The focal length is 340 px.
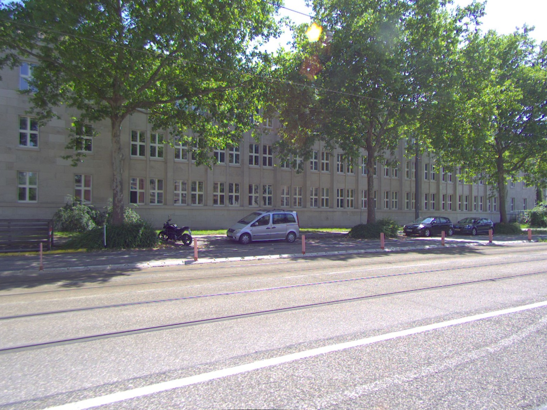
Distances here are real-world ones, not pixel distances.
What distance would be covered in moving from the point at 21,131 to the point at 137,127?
9.32 metres

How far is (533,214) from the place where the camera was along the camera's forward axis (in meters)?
43.4

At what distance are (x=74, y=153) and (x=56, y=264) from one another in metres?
12.2

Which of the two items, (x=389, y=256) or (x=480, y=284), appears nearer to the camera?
(x=480, y=284)

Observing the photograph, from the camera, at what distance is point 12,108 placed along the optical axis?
21.0 meters

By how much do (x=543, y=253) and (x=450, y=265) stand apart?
19.9 feet

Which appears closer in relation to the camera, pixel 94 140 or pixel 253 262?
pixel 253 262

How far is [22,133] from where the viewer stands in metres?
26.0

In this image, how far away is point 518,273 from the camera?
8.37 m

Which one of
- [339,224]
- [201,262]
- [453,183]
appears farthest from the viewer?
[453,183]

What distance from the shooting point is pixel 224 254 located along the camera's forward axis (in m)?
10.7

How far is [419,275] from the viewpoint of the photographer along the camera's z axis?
7.87m

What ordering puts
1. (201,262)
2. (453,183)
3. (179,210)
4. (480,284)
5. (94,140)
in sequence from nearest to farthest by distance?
1. (480,284)
2. (201,262)
3. (94,140)
4. (179,210)
5. (453,183)

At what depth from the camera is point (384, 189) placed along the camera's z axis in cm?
4115

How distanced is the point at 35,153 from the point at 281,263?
20.8 m

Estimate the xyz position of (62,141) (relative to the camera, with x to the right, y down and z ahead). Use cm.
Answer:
(-1452, -418, 2243)

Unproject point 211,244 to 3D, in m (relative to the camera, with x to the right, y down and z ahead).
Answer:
(-2.95, 1.78, 15.77)

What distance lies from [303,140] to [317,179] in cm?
1167

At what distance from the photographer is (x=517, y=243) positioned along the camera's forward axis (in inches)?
656

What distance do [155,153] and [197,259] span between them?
60.8ft

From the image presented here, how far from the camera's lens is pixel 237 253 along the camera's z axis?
10988 millimetres

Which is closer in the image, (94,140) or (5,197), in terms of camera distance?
(5,197)

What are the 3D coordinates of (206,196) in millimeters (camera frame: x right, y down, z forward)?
(-5538, -674, 27595)
